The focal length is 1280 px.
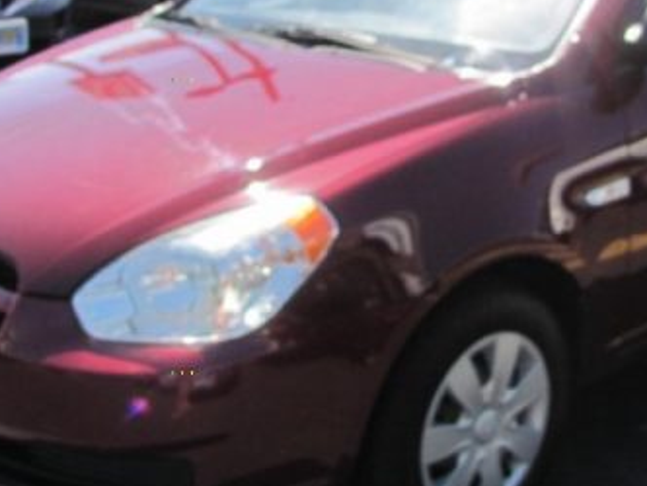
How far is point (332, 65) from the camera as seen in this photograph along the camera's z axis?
10.4 ft

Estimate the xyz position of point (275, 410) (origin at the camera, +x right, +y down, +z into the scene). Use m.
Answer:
(-0.09, 0.32, 2.50)

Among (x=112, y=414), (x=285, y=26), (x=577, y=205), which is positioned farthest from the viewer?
(x=285, y=26)

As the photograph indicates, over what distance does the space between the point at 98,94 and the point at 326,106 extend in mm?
620

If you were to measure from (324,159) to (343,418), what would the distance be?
0.54 m

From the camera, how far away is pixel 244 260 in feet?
8.23

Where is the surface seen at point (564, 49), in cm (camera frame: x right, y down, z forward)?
(59, -47, 308)

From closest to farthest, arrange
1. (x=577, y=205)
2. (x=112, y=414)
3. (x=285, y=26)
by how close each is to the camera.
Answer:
(x=112, y=414) → (x=577, y=205) → (x=285, y=26)

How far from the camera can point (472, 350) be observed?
2.78 metres

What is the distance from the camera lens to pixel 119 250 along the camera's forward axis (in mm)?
2529

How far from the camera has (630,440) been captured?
11.7ft

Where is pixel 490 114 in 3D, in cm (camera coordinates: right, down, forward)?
(38, -29, 288)

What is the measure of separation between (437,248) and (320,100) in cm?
51

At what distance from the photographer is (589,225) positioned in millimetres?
3003

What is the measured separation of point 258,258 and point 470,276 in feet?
1.65

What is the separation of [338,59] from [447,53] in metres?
0.28

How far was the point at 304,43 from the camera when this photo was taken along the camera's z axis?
11.0 ft

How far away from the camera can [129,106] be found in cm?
306

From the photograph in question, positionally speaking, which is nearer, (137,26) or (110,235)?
(110,235)

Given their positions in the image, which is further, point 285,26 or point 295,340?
point 285,26

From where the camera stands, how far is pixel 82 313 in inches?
98.4

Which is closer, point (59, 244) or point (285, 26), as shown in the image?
point (59, 244)

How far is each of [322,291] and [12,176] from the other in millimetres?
774
